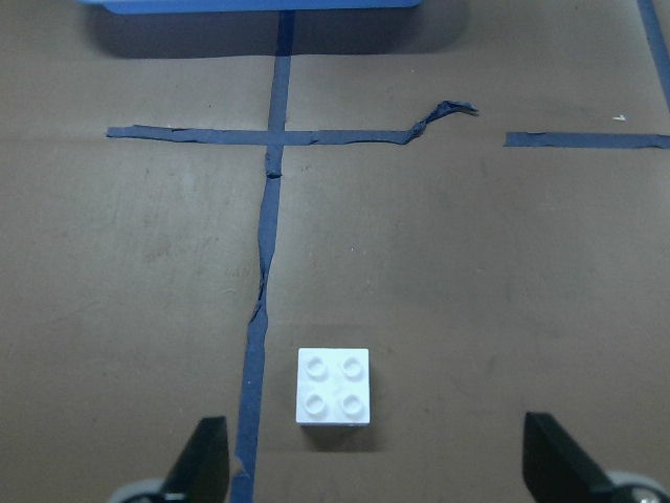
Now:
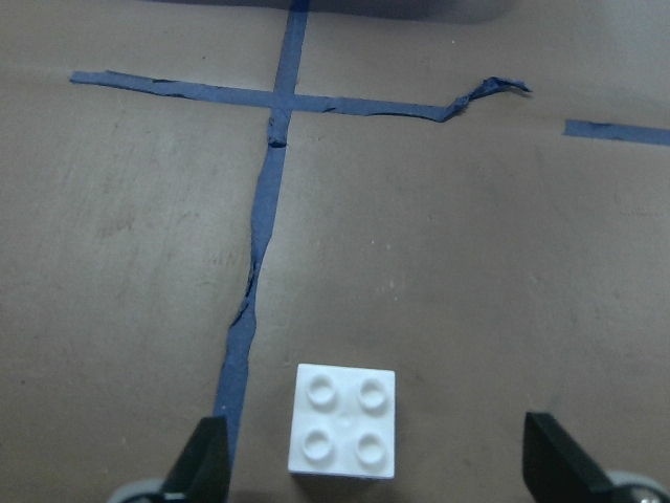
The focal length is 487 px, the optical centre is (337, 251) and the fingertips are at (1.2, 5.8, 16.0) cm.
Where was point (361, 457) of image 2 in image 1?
[346, 410]
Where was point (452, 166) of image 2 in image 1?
[413, 181]
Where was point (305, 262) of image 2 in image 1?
[301, 270]
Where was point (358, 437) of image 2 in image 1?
[343, 397]
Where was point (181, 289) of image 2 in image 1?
[210, 298]
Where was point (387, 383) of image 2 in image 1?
[363, 357]
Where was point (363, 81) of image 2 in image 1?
[339, 114]
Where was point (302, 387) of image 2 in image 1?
[302, 365]
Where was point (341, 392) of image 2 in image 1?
[330, 367]
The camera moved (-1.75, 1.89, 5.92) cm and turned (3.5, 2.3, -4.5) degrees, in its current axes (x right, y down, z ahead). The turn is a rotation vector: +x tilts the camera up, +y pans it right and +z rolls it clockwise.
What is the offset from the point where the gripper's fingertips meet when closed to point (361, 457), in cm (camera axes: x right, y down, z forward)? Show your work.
Same point in image 1: (346, 410)
Lens distortion: small
Corrected for the turn = (346, 410) rotated by (-3.5, -2.3, 4.5) degrees = (312, 443)
Disparity in x = 312 - 361 = -49 px
Pixels from centre = 312 - 337 = -25 px
Depth = (focal length × move right - pixels from centre × move ahead) / disparity = (487 × (-1.75) - (-25) × 5.92) / (-49) = (-852.25 - (-148)) / (-49) = -704.25 / (-49) = 14.4 cm
Right of the camera = (x - centre x) × depth / focal length = (361 - 337) × 14.4 / 487 = 0.7 cm
Down from the camera = (y - centre y) × depth / focal length = (457 - 251) × 14.4 / 487 = 6.1 cm
From the fingertips = (right, down, depth) - fingertips = (0.7, 6.1, 14.4) - (1.2, 5.8, 16.0) = (-0.5, 0.3, -1.6) cm
Is that point where the fingertips would close? yes
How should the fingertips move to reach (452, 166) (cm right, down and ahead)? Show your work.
Same point in image 1: (413, 181)
Lens distortion: small
Corrected for the turn = (413, 181) rotated by (-3.5, -2.3, 4.5) degrees = (397, 217)
Disparity in x = 397 - 452 = -55 px
Pixels from centre = 397 - 337 = 60 px
Depth = (focal length × move right - pixels from centre × move ahead) / disparity = (487 × (-1.75) - 60 × 5.92) / (-55) = (-852.25 - 355.2) / (-55) = -1207.45 / (-55) = 22.0 cm
Right of the camera = (x - centre x) × depth / focal length = (452 - 337) × 22.0 / 487 = 5.2 cm
Down from the camera = (y - centre y) × depth / focal length = (166 - 251) × 22.0 / 487 = -3.8 cm
From the fingertips = (right, down, depth) - fingertips = (5.2, -3.8, 22.0) - (1.2, 5.8, 16.0) = (4.0, -9.6, 6.0) cm
Is that point where the fingertips would close? no
